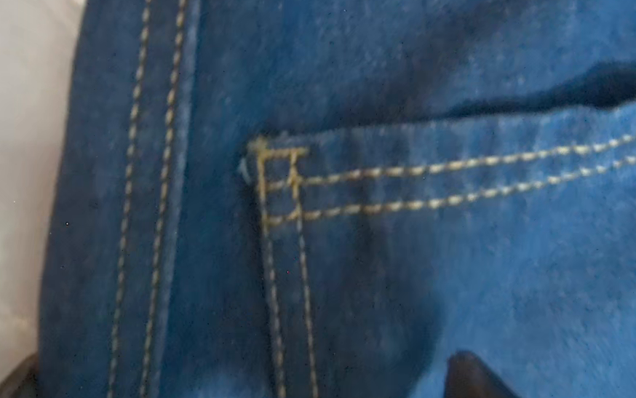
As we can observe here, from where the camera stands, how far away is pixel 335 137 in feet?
0.32

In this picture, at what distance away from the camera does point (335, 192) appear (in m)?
0.10

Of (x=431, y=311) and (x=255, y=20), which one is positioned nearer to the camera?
(x=255, y=20)

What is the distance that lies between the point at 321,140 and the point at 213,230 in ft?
0.09

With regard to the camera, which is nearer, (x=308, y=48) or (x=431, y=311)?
(x=308, y=48)

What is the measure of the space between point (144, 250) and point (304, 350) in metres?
0.04

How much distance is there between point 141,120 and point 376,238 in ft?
0.17

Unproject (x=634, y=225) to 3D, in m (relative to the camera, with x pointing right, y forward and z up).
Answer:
(0.069, 0.122, -0.004)

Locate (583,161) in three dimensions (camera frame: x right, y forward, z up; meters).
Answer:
(0.055, 0.112, 0.009)

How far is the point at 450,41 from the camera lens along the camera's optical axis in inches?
3.86

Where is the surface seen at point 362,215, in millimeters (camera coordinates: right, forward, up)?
(8, 105, -2)

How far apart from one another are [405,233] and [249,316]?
0.118 ft

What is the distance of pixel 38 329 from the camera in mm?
90

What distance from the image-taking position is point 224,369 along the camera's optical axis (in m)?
0.11

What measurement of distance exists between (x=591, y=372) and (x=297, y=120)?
0.09 m

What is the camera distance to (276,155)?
3.80 inches

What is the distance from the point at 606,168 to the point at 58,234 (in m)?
0.11

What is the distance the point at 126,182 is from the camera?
0.293 feet

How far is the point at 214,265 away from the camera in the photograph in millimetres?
100

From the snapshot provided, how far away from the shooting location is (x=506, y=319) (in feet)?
0.40
